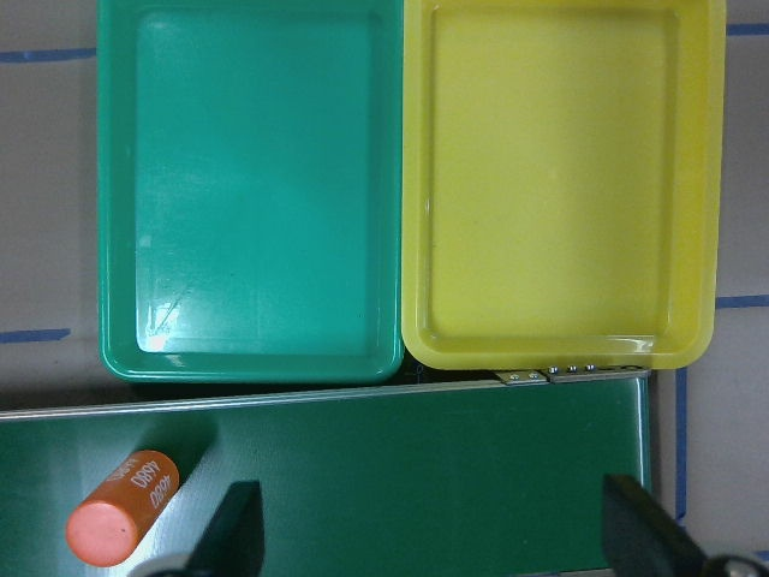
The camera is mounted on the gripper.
- In this wrist-cam shot, is the yellow tray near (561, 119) on the left or the right side of the fingers?
= right
- How far forward, along the gripper's axis, is the yellow tray from the tips of the jaws, in centimetres? Leave out the unit.
= 34.6
- up or down in the picture so the gripper points at the yellow tray
= up
